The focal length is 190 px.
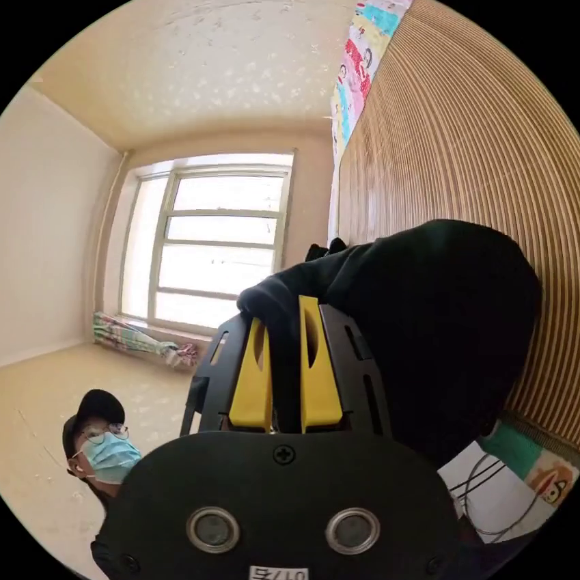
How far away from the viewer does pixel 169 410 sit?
105.9cm

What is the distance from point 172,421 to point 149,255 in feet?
5.999

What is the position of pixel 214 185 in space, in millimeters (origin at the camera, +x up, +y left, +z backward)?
(1172, 818, -1864)

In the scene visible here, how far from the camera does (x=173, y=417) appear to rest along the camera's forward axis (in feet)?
3.303

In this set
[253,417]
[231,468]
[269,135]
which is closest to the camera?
[231,468]

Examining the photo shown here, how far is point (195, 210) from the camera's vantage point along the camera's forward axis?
185.8 cm

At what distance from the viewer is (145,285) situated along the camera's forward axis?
6.251ft

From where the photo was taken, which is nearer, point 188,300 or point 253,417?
point 253,417

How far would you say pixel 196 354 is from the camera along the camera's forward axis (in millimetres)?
1674

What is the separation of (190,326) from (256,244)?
1103mm

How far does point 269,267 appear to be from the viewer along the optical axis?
1841 millimetres

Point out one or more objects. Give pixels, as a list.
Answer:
- pants (434, 314)
- person (102, 437)
- window (215, 239)
- mat (488, 143)

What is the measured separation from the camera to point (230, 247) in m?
1.856

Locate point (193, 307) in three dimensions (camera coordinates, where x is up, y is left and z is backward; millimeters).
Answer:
(-169, 1033, -1887)

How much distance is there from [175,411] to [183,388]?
12.52 inches

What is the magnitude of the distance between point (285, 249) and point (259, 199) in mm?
656

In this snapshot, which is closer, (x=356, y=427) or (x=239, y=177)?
(x=356, y=427)

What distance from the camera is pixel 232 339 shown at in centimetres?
8.7
